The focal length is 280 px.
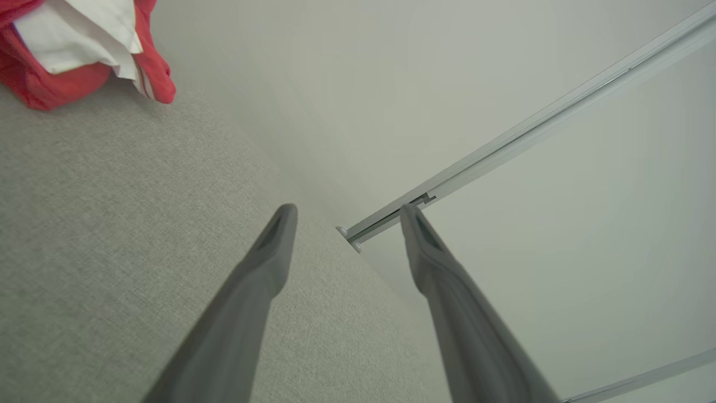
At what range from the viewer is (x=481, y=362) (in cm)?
5.4

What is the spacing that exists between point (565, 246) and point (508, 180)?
11.00 inches

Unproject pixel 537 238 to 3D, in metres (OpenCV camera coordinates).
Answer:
(0.504, 0.124, 0.760)

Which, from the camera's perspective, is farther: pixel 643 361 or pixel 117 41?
pixel 643 361

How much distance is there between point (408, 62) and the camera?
600 mm

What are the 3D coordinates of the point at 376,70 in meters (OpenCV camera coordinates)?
(0.042, -0.276, 0.610)

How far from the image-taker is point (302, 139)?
0.688 metres

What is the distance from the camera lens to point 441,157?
2.248 ft

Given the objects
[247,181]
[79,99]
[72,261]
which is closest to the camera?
[72,261]

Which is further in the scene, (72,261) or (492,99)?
(492,99)

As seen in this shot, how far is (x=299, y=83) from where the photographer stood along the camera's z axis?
2.073 feet

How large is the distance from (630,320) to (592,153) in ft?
2.111

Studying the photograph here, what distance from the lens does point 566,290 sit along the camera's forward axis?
82.6 cm

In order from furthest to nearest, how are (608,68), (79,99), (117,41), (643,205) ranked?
1. (643,205)
2. (608,68)
3. (79,99)
4. (117,41)

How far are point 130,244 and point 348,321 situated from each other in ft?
0.791

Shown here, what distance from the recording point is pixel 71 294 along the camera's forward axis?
0.144 m

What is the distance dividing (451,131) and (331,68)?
1.040 feet

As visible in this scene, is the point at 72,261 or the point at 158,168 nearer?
the point at 72,261

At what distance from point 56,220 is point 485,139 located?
2.355 ft

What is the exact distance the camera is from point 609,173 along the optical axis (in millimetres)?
667

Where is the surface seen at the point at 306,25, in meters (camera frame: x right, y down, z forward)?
(-0.111, -0.363, 0.581)

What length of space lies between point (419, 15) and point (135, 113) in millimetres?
545

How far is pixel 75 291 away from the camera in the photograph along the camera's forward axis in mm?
146
